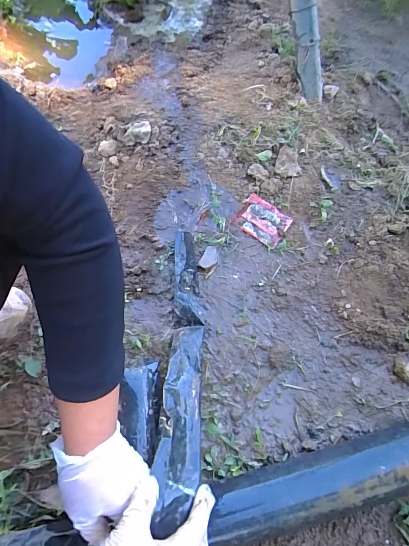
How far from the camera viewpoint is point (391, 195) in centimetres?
67.5

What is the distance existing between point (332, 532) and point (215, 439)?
0.656 ft

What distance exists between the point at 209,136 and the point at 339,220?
0.314 m

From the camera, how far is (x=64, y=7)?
115.9 centimetres

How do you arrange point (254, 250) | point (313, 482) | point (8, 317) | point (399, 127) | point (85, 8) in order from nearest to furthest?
point (313, 482) → point (8, 317) → point (254, 250) → point (399, 127) → point (85, 8)

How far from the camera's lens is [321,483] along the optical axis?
43.2 centimetres

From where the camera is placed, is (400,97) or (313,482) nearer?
(313,482)

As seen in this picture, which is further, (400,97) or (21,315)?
(400,97)

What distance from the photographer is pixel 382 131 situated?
0.752 metres

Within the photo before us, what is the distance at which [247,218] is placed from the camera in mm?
639

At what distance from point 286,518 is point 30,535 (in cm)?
33.6

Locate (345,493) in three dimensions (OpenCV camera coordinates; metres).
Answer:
(0.181, 0.281, 0.419)

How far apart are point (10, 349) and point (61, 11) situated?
123.9 centimetres

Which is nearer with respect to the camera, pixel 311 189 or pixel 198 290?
pixel 198 290

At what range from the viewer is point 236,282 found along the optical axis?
0.604m

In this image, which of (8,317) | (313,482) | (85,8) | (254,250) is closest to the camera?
(313,482)

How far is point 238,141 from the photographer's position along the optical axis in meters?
0.683

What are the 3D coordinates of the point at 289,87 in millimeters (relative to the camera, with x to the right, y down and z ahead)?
(197, -427, 757)

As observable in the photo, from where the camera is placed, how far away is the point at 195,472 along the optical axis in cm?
38.7

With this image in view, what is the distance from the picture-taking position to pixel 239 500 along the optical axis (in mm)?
435

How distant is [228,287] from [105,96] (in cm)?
55.3

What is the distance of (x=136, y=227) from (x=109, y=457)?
404 millimetres

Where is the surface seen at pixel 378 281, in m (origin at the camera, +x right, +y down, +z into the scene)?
(0.310, 0.016, 0.585)
